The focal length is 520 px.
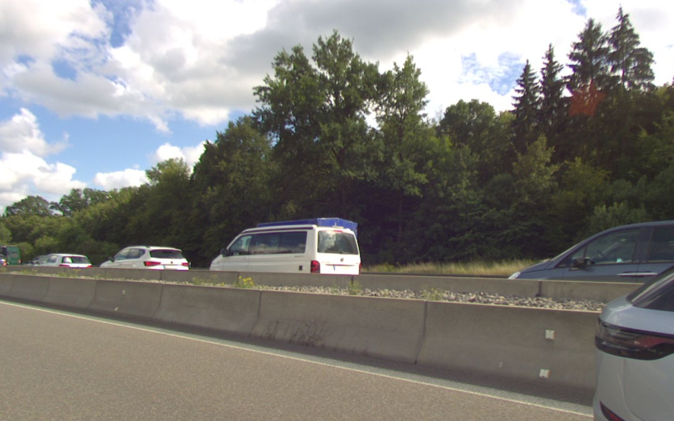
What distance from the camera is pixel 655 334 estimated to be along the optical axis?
1934 millimetres

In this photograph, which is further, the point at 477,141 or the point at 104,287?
the point at 477,141

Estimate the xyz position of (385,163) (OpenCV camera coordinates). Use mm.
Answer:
(5201, -4807, 55076)

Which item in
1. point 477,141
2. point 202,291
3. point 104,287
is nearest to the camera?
point 202,291

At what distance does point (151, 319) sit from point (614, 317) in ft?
35.0

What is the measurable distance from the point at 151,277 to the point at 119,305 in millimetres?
1880

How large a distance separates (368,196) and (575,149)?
22.7 m

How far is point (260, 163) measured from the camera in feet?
248

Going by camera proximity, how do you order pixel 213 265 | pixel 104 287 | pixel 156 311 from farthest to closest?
1. pixel 213 265
2. pixel 104 287
3. pixel 156 311

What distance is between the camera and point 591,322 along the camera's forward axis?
6.96 feet

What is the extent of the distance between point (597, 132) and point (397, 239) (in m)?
57.5

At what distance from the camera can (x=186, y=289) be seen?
35.3 feet

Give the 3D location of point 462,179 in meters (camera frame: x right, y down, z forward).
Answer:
(11.96, -2.90, 49.03)

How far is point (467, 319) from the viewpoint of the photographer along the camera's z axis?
624cm

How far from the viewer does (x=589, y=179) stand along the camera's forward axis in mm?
41677

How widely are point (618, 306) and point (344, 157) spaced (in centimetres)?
5089

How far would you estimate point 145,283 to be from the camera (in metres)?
12.4

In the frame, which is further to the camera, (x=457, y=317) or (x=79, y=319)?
(x=79, y=319)

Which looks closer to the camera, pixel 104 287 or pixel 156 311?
pixel 156 311

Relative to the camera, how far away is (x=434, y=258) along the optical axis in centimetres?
4914

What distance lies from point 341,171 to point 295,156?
612cm

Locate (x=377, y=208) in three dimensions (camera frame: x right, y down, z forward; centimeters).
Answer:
(461, -26, 5797)

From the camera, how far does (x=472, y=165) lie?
50.0 m
